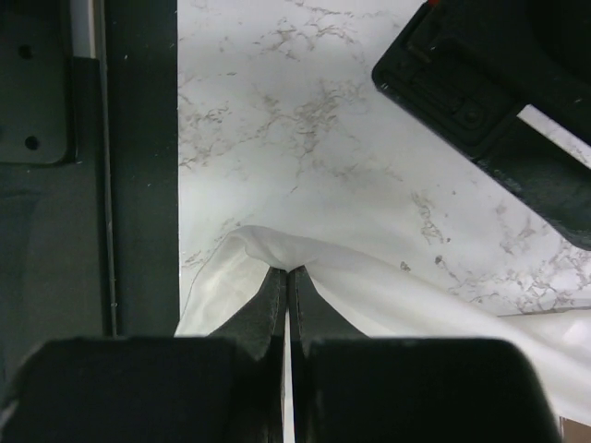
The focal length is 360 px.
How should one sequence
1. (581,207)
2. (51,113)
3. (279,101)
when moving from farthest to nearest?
(279,101), (51,113), (581,207)

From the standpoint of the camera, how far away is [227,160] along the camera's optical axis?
0.649 feet

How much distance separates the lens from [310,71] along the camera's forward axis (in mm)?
200

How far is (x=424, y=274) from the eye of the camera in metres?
0.236

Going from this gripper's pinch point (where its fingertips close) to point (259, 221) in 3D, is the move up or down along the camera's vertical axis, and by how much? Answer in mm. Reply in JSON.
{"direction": "up", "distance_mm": 21}

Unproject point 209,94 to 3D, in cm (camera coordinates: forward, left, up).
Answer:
(19.0, 4.5, 6.8)

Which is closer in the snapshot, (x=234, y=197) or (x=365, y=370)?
(x=365, y=370)

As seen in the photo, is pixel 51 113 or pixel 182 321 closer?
pixel 51 113

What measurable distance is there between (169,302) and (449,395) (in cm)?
19.4

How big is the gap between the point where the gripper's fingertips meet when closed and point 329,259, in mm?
75

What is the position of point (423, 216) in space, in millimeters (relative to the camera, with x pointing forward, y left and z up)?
(229, -82, 4)

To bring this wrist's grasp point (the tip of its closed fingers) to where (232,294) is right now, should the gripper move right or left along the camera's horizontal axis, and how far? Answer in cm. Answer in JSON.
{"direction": "left", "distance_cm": 3.4}

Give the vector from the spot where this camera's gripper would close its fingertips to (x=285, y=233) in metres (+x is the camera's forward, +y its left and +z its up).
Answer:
(0.062, 0.003, 0.014)

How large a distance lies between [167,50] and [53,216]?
0.336 ft

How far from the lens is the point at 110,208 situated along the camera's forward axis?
18.9 centimetres

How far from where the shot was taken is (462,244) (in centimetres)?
23.9

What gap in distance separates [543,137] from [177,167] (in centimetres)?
16.4

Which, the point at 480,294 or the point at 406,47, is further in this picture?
the point at 480,294

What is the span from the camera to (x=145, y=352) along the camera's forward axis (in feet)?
0.109

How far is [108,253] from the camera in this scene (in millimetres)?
193

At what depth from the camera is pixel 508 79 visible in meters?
0.107

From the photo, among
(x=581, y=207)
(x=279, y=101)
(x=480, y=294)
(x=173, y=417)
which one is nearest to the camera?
(x=173, y=417)

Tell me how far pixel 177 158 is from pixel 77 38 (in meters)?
0.072

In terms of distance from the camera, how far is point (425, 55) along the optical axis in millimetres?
123

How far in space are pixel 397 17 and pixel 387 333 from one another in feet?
0.641

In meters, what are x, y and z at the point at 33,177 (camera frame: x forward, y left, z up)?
(0.176, 0.128, 0.022)

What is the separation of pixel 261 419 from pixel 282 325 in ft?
0.098
